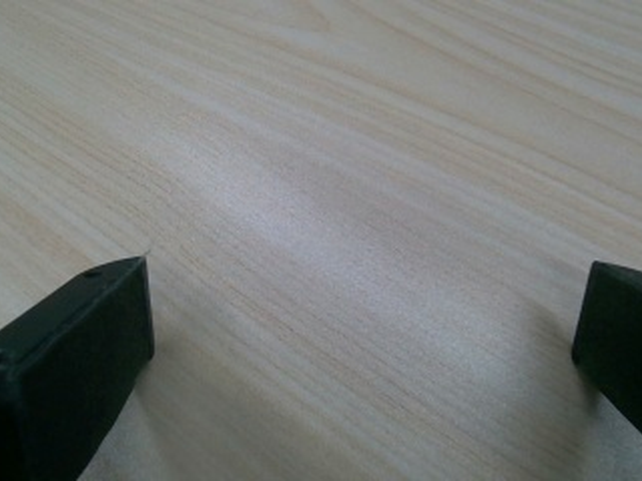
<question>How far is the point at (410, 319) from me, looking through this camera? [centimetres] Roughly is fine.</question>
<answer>Around 10 cm</answer>
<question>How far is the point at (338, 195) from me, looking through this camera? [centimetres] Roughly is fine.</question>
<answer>Around 12 cm</answer>
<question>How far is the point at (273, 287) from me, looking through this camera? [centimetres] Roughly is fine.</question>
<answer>Around 10 cm</answer>
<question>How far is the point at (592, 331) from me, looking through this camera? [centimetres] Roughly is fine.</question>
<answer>Around 8 cm</answer>
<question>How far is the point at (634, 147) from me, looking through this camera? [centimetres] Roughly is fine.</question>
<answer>Around 12 cm</answer>
